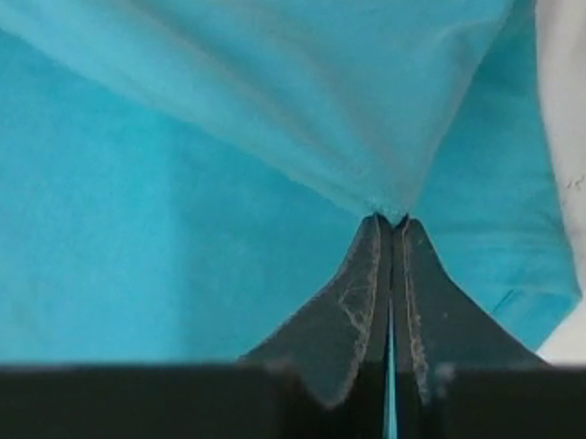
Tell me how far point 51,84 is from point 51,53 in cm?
2.0

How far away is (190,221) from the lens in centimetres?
28.0

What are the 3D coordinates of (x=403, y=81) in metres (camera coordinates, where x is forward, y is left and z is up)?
(0.243, -0.038, 0.048)

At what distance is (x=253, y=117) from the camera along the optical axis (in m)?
0.228

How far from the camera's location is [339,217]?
0.902ft

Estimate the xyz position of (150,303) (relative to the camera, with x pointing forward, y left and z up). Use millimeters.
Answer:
(283, 52, -31)

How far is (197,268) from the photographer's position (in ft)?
0.923

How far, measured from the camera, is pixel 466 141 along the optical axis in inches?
10.60

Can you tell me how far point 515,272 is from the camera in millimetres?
270

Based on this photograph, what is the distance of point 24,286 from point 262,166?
9.9cm

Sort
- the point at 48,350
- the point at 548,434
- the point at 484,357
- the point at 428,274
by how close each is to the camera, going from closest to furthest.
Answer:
1. the point at 548,434
2. the point at 484,357
3. the point at 428,274
4. the point at 48,350

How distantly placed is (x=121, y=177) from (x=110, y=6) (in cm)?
6.5

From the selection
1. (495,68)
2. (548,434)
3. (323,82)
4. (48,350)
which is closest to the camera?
(548,434)

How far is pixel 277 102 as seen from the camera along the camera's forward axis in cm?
23.2

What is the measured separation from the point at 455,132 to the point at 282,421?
0.243 metres

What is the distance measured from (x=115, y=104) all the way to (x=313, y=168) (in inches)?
3.66

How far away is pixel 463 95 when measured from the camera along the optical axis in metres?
0.255

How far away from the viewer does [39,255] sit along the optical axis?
0.932 feet

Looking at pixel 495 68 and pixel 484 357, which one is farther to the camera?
pixel 495 68

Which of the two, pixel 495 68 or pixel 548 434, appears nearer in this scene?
pixel 548 434

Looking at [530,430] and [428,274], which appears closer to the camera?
[530,430]

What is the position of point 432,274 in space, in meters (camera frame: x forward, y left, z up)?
(0.110, -0.022, -0.008)

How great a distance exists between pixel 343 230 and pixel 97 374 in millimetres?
240
